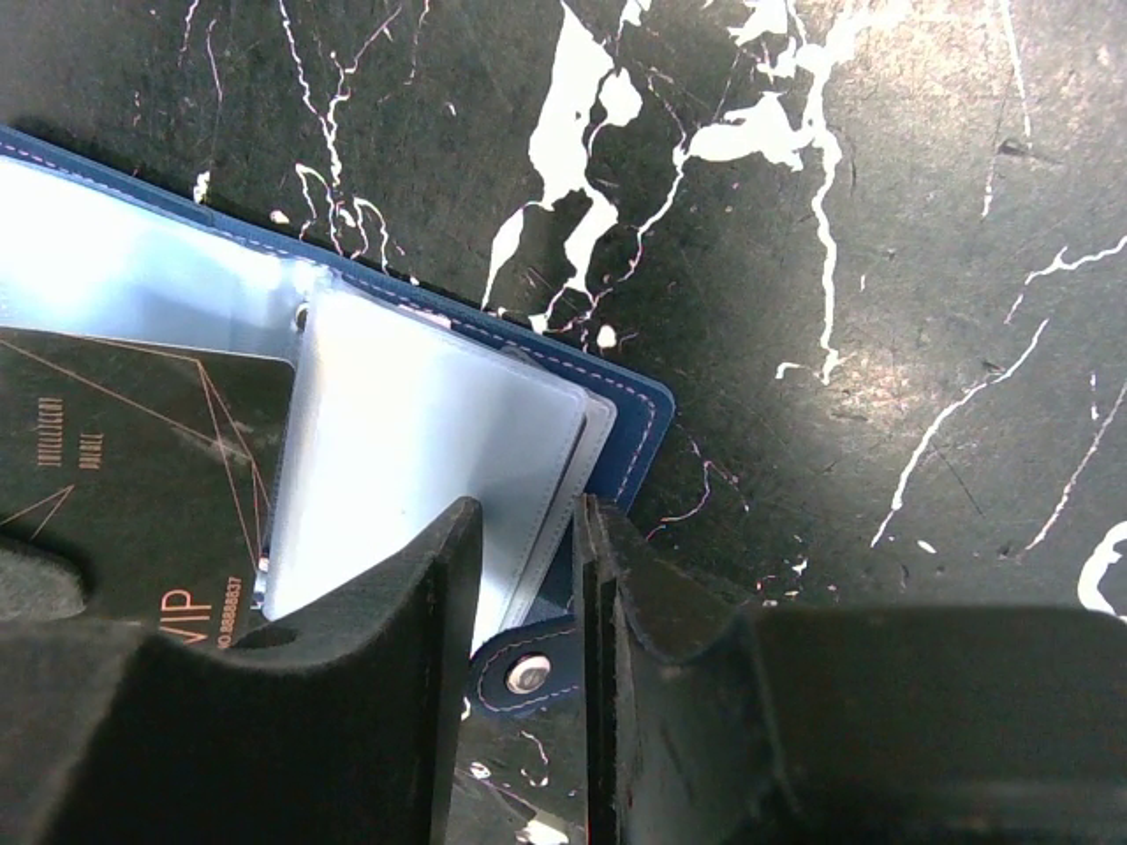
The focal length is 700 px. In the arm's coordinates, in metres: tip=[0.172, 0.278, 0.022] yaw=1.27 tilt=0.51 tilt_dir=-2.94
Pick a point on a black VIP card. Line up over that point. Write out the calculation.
Black VIP card: at (143, 449)
Spot straight below the gripper: (527, 507)
Gap right in the image ~ -0.067 m
Gap up in the image ~ 0.019 m
Image right, in the arm's axes = (cos(yaw), sin(yaw)) = (cos(1.27), sin(1.27)) = (0.296, 0.955)
Image up, in the arm's axes = (-sin(yaw), cos(yaw)) = (-0.955, 0.296)
Move = gap right * image right + gap up * image up = -0.067 * (0.296, 0.955) + 0.019 * (-0.955, 0.296) = (-0.038, -0.058) m
Goal = tip + move = (0.172, 0.278) + (-0.038, -0.058) = (0.134, 0.220) m
Length of the move = sqrt((-0.038)**2 + (-0.058)**2) = 0.069 m
Lined up before moving (within 0.02 m)? 0.069 >= 0.02, so no
